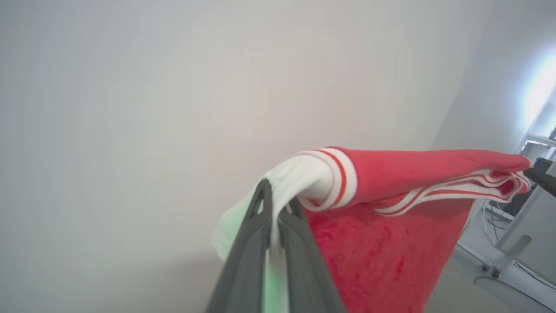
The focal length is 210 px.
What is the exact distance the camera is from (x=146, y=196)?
0.306 metres

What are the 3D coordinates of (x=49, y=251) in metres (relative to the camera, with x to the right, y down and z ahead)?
(-0.321, 0.121, 0.282)

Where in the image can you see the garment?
(390, 174)

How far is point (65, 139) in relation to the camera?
0.234m

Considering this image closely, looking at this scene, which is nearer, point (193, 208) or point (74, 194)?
point (74, 194)

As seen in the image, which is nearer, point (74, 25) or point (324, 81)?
point (74, 25)

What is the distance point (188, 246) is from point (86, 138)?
0.232 metres

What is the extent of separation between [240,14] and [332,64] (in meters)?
0.157

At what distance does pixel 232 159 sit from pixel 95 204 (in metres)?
0.195

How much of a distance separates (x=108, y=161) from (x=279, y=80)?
250 mm

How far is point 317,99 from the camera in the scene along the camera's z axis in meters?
0.352

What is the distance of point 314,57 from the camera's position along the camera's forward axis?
316mm

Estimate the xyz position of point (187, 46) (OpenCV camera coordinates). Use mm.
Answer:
(-104, -138, 243)

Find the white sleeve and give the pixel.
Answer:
[300, 178]

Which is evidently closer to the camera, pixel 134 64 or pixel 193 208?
pixel 134 64

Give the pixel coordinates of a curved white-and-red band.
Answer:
(438, 191)

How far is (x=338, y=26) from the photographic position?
0.309m

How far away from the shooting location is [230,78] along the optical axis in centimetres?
27.9

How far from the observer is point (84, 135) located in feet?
0.787

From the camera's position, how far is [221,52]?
261 millimetres
